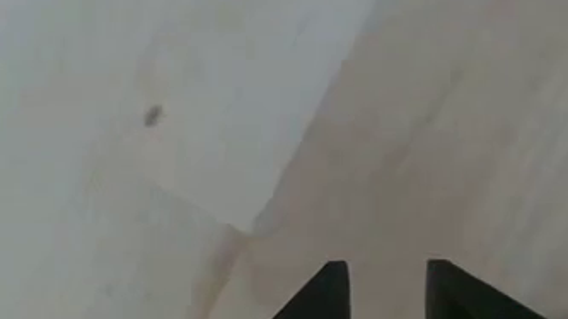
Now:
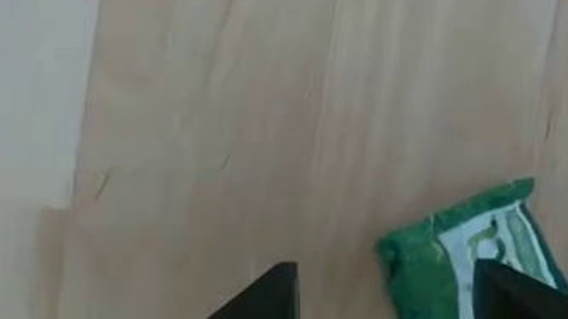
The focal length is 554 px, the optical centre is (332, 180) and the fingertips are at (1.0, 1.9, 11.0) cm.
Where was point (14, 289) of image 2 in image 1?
[187, 279]
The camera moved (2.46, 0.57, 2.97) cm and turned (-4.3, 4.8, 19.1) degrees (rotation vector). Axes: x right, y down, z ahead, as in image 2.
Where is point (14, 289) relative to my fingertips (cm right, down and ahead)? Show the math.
Same point in image 1: (187, 279)
Lens distortion: small
Corrected for the turn = (187, 279) rotated by (4.3, -4.8, -19.1) degrees = (174, 289)
Parallax in x = 174 - 14 = 160 px
Pixels from centre = 174 - 332 = -158 px
Depth = (focal length × move right - pixels from centre × move ahead) / parallax = (554 × 2.46 - (-158) × 2.97) / 160 = (1362.84 - (-469.26)) / 160 = 1832.1 / 160 = 11.5 cm
Right of the camera = (x - centre x) × depth / focal length = (14 - 332) × 11.5 / 554 = -6.6 cm
Down from the camera = (y - centre y) × depth / focal length = (289 - 180) × 11.5 / 554 = 2.3 cm
Offset = (right, down, depth) - fingertips = (-6.6, 2.3, 11.5) - (1.0, 1.9, 11.0) = (-7.6, 0.4, 0.5) cm
Would the fingertips close on that exact spot? no
